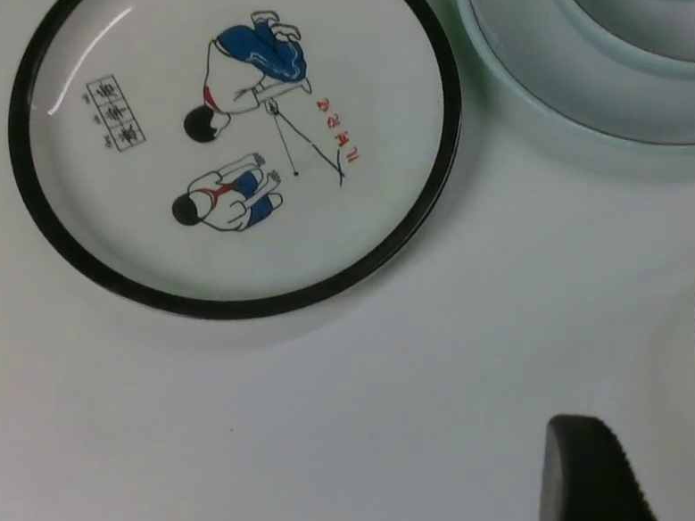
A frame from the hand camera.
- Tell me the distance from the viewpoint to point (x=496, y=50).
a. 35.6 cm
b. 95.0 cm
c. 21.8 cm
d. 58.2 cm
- a. 35.6 cm
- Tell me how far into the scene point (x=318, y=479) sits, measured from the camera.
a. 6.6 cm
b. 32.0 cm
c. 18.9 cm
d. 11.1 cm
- b. 32.0 cm
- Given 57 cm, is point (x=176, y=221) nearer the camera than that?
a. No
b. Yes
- b. Yes
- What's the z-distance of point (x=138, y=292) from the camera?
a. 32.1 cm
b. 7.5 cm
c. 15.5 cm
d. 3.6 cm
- a. 32.1 cm
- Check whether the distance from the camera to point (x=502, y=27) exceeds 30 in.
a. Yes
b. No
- b. No
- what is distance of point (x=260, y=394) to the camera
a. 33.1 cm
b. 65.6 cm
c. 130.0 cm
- a. 33.1 cm
